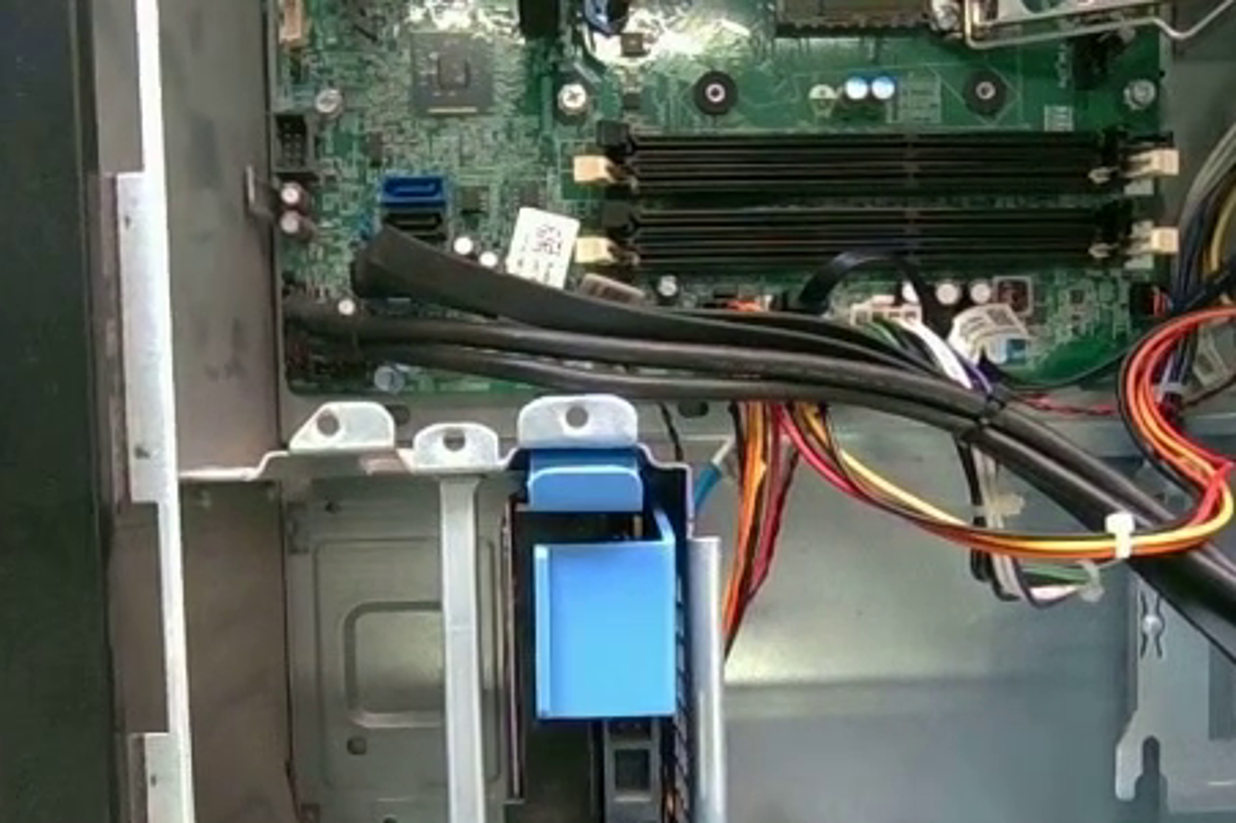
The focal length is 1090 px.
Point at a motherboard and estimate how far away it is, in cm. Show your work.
Location: (690, 77)
Edges: (272, 116), (1160, 116)
Apparent size = 1160 - 272 = 888 px
Real size ≈ 24.4 cm
Depth = focal length * real size / apparent size = 1090 * 24.4 / 888 = 30.0 cm
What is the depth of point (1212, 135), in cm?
30.8
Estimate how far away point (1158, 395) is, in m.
0.284
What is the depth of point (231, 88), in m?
0.263
